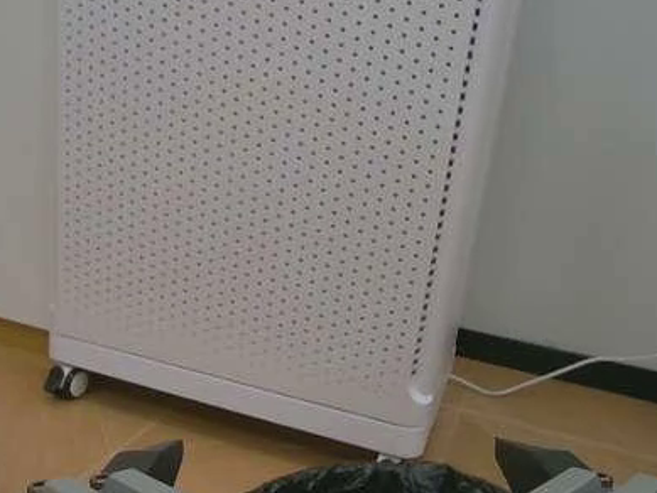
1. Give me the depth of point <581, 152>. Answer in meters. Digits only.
1.174
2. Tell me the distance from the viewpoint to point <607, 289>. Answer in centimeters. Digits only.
120.4
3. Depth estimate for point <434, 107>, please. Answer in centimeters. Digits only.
71.0
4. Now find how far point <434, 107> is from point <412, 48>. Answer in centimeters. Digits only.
6.4
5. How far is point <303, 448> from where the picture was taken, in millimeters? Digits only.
887
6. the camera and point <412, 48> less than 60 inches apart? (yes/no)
Yes.
